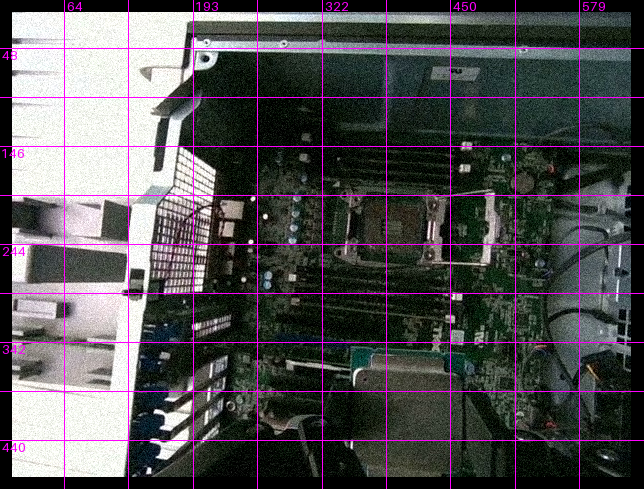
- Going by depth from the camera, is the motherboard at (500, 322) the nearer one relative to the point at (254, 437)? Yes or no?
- No.
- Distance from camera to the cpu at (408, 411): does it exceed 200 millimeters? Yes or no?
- No.
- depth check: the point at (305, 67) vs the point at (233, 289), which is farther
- Looks like the point at (233, 289).
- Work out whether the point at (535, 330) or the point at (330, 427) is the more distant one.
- I'd go with the point at (535, 330).
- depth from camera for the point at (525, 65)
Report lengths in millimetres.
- Maybe 237 millimeters.
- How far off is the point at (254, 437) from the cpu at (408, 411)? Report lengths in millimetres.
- Looks like 65 millimeters.
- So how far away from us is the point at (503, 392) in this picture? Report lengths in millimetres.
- 340 millimeters or so.
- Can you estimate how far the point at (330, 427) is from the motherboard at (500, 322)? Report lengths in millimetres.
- Around 285 millimeters.
